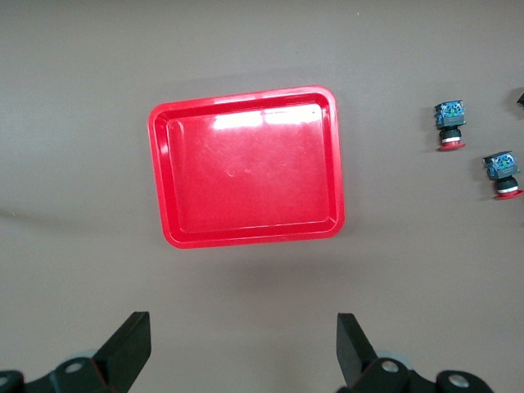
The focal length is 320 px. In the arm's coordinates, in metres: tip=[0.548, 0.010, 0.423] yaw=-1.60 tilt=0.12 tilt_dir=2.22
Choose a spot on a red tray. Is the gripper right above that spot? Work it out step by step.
Red tray: at (248, 171)
Going straight down, the gripper lands at: (280, 195)
Gap right in the picture ≈ -0.058 m
Gap up in the picture ≈ 0.045 m
Picture right, in the arm's axes = (cos(yaw), sin(yaw)) = (cos(-1.60), sin(-1.60)) = (-0.029, -1.000)
Picture up, in the arm's axes = (-sin(yaw), cos(yaw)) = (1.000, -0.029)
Move = gap right · picture right + gap up · picture up = -0.058 · (-0.029, -1.000) + 0.045 · (1.000, -0.029) = (0.047, 0.057) m
Goal = tip + move = (0.548, 0.010) + (0.047, 0.057) = (0.595, 0.067) m
Length of the move = √(0.047² + 0.057²) = 0.074 m
Lined up (within 0.02 m)? 0.074 ≥ 0.02, so no
